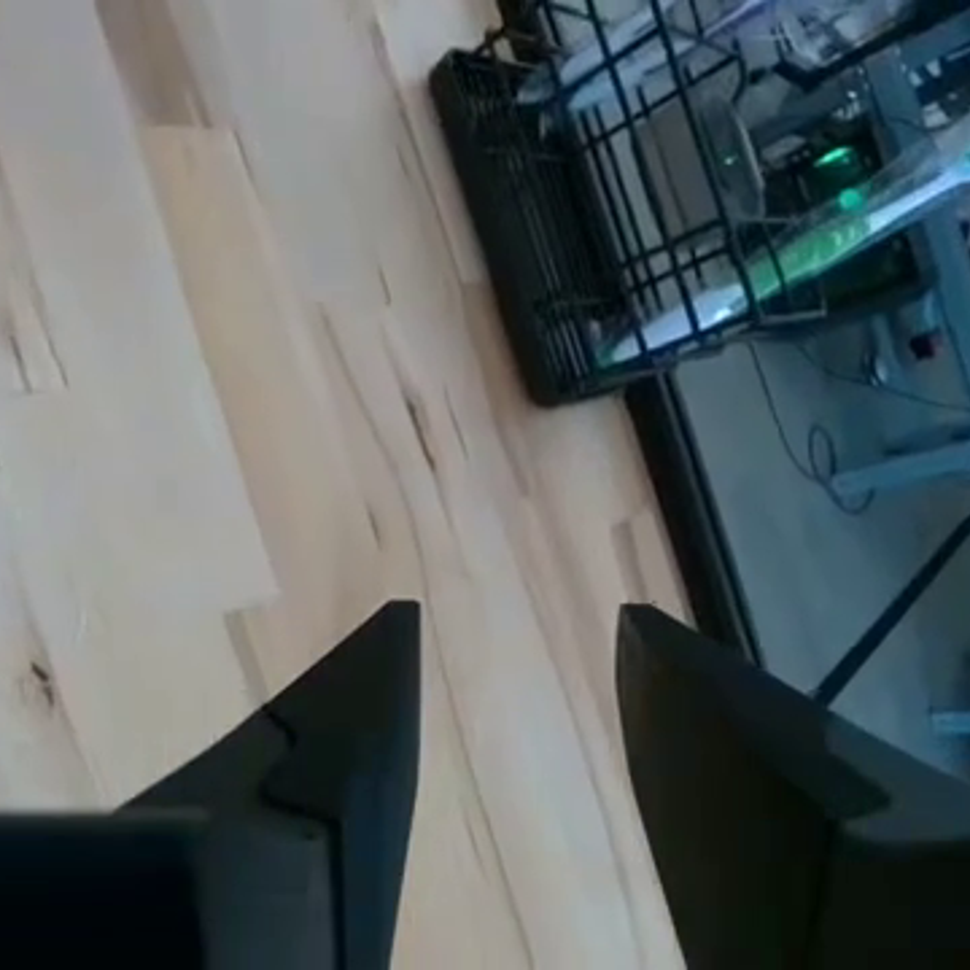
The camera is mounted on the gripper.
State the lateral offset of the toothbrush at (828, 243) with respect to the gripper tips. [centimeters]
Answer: 14.1 right
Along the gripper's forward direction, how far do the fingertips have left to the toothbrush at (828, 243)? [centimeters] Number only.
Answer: 25.6
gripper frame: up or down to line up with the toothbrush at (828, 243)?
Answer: up
